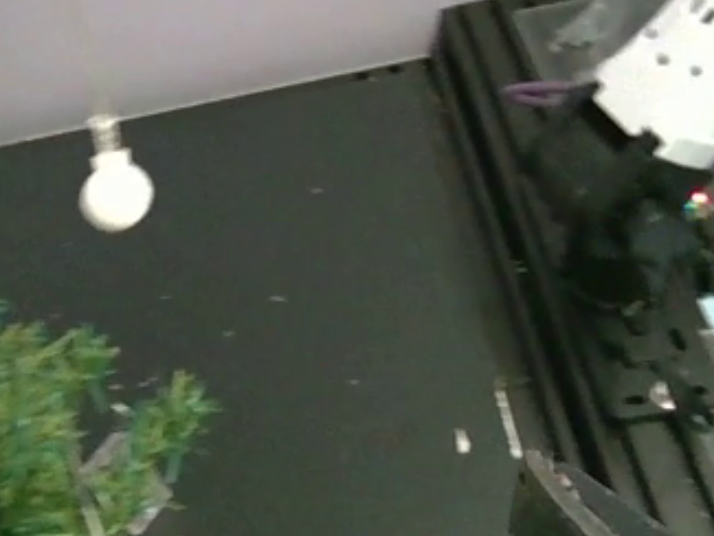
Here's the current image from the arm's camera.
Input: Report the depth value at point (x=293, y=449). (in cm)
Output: 55.1 cm
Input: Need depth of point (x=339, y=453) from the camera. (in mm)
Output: 546 mm
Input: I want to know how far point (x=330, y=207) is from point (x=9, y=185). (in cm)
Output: 28.8 cm
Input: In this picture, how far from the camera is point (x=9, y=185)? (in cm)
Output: 72.0 cm
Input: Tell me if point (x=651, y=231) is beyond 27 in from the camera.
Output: No
